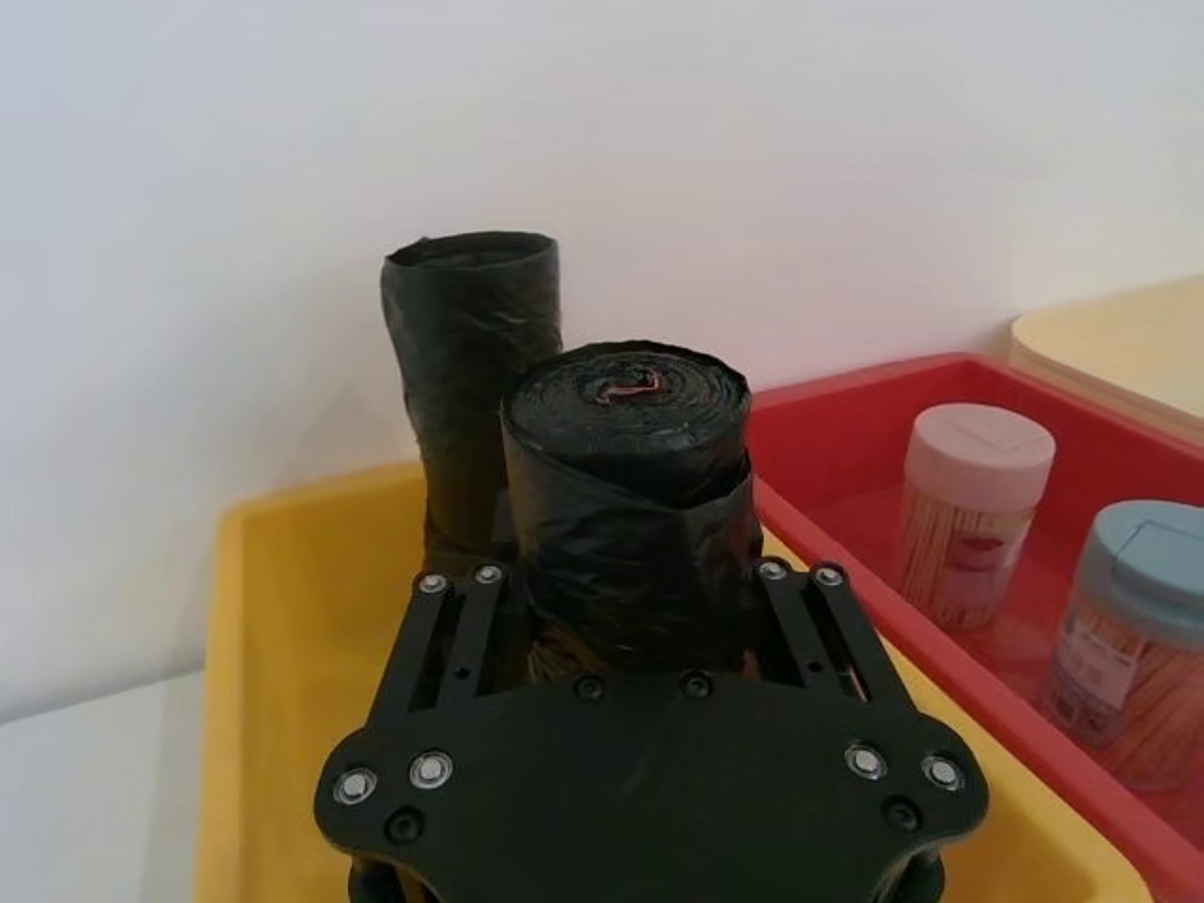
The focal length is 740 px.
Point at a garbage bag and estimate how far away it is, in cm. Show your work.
Position in the image: (636, 535)
Endpoints: (513, 518), (752, 499)
Apparent span = sqrt((752 - 513)^2 + (518 - 499)^2) = 240 px
True span: about 4.6 cm
Depth = focal length * true span / apparent span = 740 * 4.6 / 240 = 14.2 cm
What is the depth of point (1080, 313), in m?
0.439
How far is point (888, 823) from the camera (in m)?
0.100
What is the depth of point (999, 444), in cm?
29.1
